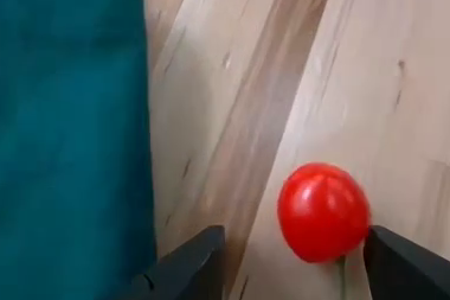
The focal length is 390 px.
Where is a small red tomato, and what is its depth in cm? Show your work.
Location: (323, 205)
Opposite edges: (295, 172), (348, 251)
Apparent span = sqrt((348 - 295)^2 + (251 - 172)^2) = 95 px
Actual span ≈ 2.6 cm
Depth = focal length * actual span / apparent span = 390 * 2.6 / 95 = 10.7 cm
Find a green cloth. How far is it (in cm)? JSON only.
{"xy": [20, 203], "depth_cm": 9.5}
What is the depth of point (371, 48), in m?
0.127
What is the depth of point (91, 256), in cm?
9.6
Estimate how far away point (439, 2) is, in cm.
13.4
